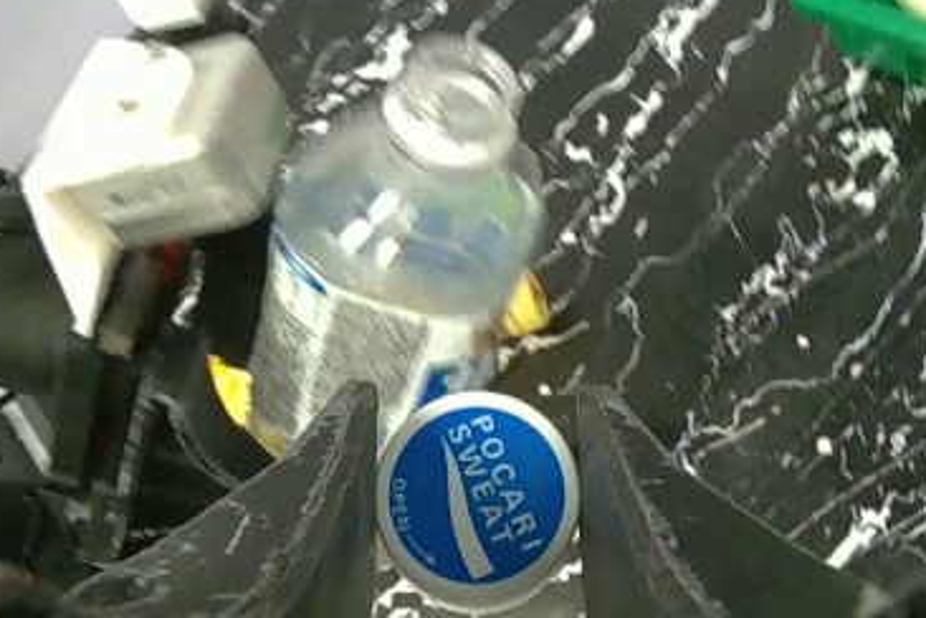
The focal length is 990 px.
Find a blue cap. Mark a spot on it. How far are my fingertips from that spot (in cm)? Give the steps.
Where the fingertips would meet: at (486, 413), depth ≈ 14.9 cm
Blue cap: at (479, 474), depth ≈ 12.0 cm
Forward = object depth - fingertip depth = 12.0 - 14.9 = -2.9 cm
Right of the fingertips ≈ -0.1 cm
Down from the fingertips ≈ 0.4 cm
Straight-line distance = sqrt(forward^2 + right^2 + down^2) = sqrt((-2.9)^2 + (-0.1)^2 + 0.4^2) = 2.9 cm
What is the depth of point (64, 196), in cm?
21.1
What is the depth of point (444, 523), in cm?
11.8
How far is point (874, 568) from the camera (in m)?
0.399
